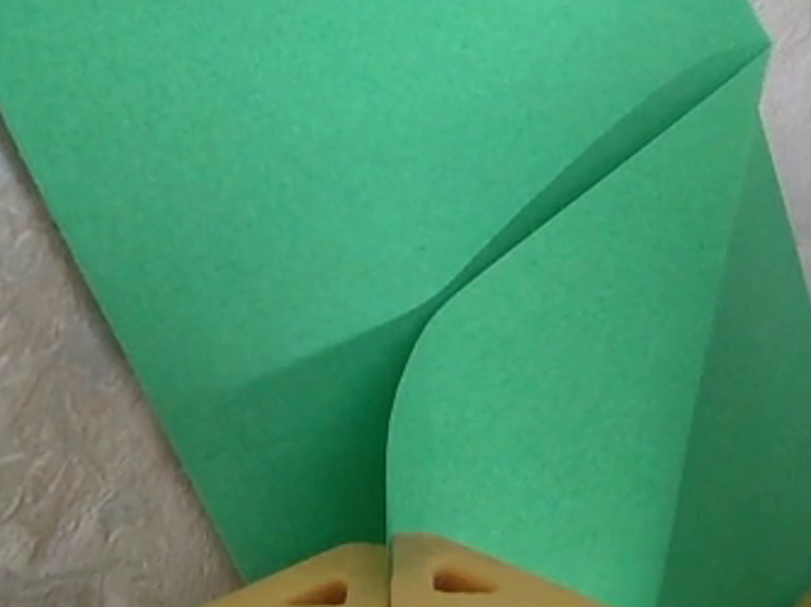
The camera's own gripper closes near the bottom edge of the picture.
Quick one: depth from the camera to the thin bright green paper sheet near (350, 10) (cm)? 9.9 cm
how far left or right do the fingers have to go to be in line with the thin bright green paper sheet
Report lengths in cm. 0.4 cm to the left
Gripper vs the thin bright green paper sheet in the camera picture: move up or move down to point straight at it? Up
